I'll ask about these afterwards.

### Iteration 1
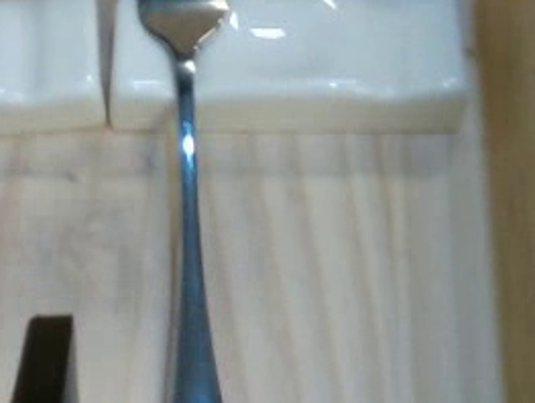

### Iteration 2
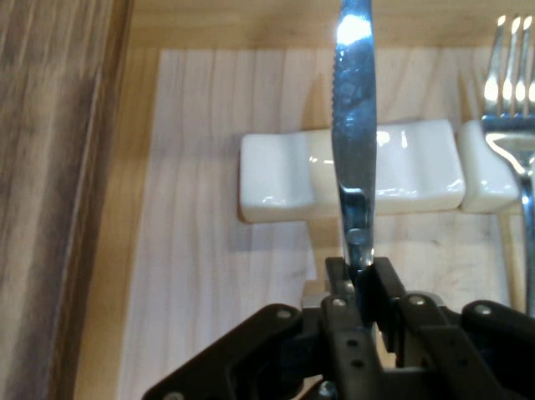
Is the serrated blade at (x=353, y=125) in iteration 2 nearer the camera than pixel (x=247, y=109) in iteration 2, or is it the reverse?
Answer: the serrated blade at (x=353, y=125) in iteration 2
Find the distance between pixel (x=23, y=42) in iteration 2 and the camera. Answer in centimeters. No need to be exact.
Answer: around 17 cm
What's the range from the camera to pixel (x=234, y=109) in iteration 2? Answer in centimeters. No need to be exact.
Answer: around 28 cm
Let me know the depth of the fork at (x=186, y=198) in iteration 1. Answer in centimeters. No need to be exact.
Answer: around 36 cm
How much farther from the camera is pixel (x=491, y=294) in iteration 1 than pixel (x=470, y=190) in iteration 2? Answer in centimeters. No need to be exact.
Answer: 13 cm
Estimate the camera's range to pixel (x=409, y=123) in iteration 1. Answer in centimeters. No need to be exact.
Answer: around 37 cm
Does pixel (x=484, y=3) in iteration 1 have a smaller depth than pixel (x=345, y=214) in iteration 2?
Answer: no
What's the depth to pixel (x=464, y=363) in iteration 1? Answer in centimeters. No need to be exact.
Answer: around 36 cm
